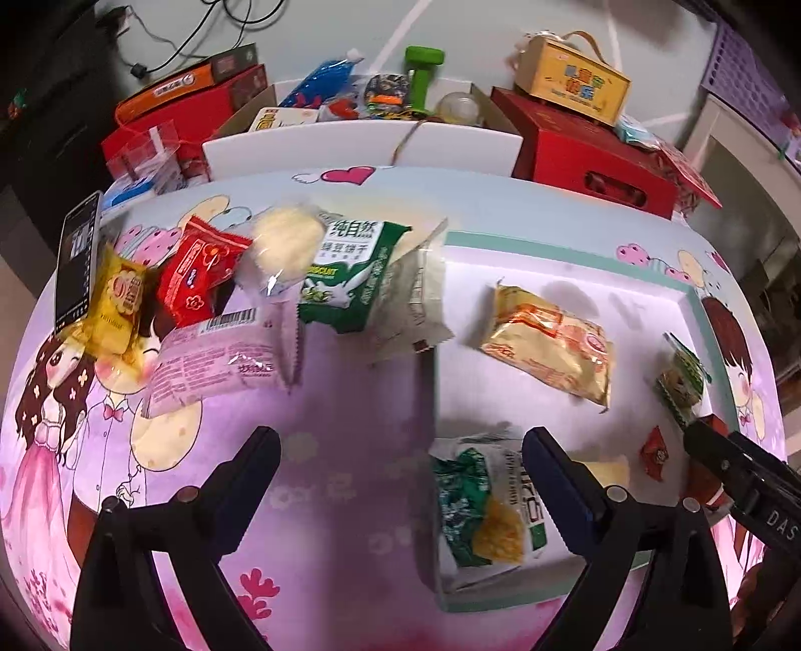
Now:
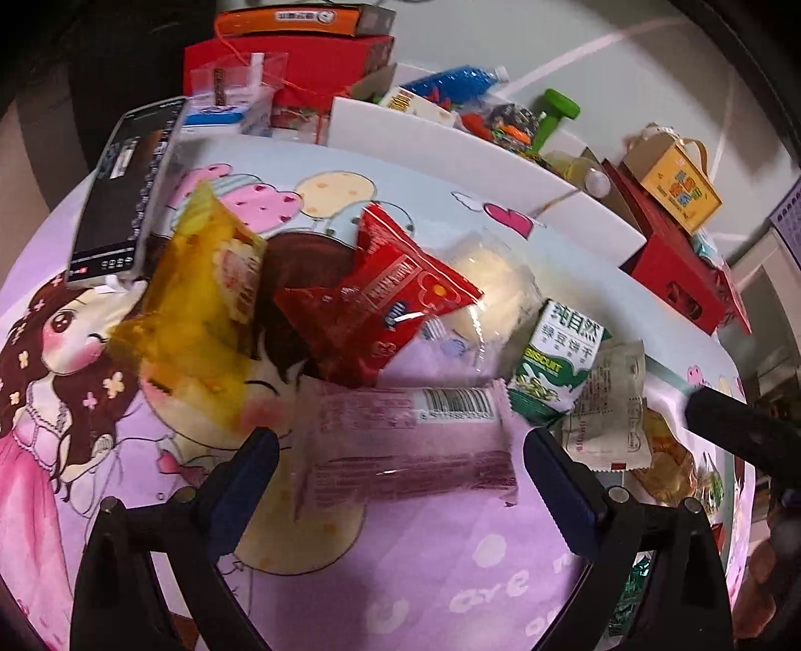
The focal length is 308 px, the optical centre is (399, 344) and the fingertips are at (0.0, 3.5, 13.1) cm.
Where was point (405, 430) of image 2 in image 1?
[189, 342]
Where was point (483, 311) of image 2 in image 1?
[263, 252]
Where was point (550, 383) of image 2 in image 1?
[326, 286]
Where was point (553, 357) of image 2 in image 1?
[331, 265]
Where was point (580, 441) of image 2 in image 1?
[375, 330]
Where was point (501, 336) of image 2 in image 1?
[295, 266]
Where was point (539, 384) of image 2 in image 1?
[317, 290]
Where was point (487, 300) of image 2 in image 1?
[268, 244]
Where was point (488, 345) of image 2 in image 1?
[279, 276]
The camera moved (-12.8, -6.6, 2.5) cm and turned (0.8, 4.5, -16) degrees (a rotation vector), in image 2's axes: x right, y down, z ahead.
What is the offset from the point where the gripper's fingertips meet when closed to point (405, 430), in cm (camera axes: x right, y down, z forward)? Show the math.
In image 1: (189, 342)
Lens distortion: too large to triangulate
Depth ≈ 11.1 cm
Right of the camera = (x - centre x) · depth / focal length = (405 - 399) · 11.1 / 308 = 0.2 cm
Down from the camera = (y - centre y) · depth / focal length = (430 - 344) · 11.1 / 308 = 3.1 cm
From the fingertips = (right, down, depth) - fingertips = (0.2, 3.1, 11.1) - (0.0, 3.5, 13.1) = (0.2, -0.4, -2.0) cm
Between the fingers? yes
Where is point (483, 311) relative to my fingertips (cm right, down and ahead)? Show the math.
In image 1: (263, 252)
Lens distortion: large, but it mostly cancels out here
With the camera's turn undone = (263, 252) rotated by (-0.8, -4.5, 16) degrees = (266, 215)
Shift in x = 266 - 483 = -217 px
Pixels from centre = 266 - 399 = -133 px
Depth = (focal length · move right - pixels from centre · move ahead) / shift = (308 · (-12.8) - (-133) · 2.5) / (-217) = (-3942.4 - (-332.5)) / (-217) = -3609.9 / (-217) = 16.6 cm
Right of the camera ≈ 4.7 cm
Down from the camera ≈ -1.9 cm
From the fingertips = (right, down, depth) - fingertips = (4.7, -1.9, 16.6) - (0.0, 3.5, 13.1) = (4.7, -5.4, 3.5) cm
Between the fingers? no
